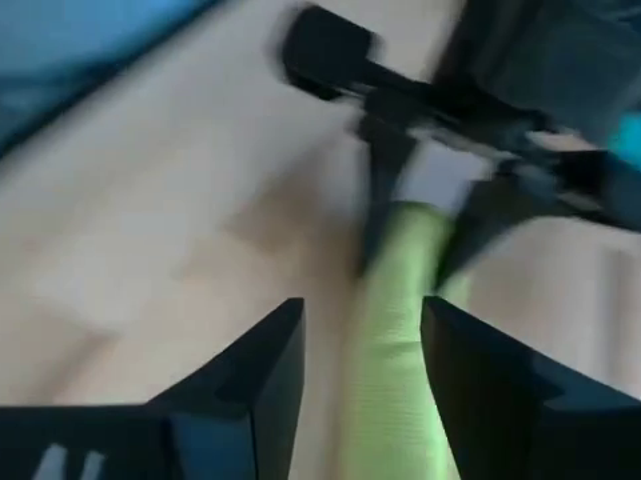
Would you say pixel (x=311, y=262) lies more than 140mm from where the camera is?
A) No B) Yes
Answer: B
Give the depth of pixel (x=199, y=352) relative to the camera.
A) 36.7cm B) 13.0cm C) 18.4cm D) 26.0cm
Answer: C
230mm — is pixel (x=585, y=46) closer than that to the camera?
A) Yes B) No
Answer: A
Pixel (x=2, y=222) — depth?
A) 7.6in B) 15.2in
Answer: A
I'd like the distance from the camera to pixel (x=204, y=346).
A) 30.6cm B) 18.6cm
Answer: B
